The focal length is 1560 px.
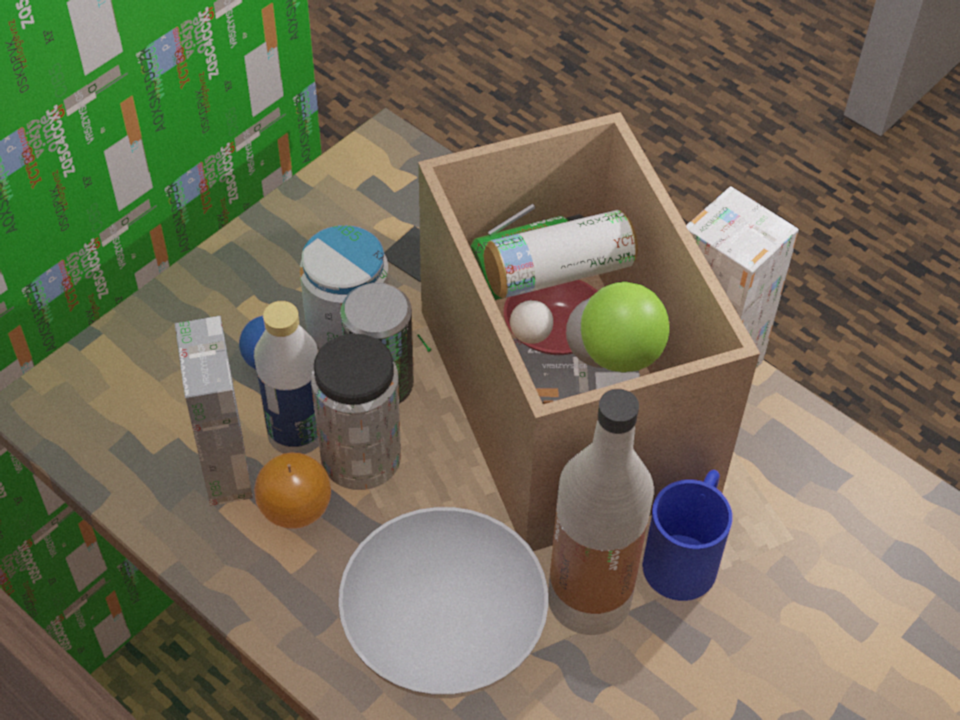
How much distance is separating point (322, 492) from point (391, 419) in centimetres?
9.2

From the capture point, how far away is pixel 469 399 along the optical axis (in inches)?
58.43

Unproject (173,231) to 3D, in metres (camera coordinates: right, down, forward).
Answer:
(-0.359, -0.151, 1.826)

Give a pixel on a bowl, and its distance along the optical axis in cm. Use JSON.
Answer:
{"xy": [443, 602], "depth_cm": 139.5}

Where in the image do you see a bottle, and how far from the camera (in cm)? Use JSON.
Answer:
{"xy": [287, 380], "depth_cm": 139.3}

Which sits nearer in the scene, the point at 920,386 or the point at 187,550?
the point at 187,550

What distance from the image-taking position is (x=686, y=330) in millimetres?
1421

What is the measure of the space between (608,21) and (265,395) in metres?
1.921

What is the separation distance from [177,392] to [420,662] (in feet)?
1.247

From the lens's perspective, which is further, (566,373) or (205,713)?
(205,713)

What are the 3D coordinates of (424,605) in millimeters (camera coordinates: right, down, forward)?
(-50, 219, 1393)

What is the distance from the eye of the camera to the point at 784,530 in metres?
1.450

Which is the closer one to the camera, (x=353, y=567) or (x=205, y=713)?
(x=353, y=567)

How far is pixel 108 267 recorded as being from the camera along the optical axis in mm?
1770

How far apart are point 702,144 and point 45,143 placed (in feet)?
5.337

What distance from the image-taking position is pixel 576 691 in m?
1.350

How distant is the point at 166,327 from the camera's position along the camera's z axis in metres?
1.581

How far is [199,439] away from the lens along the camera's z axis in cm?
136.7

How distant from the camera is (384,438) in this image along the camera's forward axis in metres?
1.410
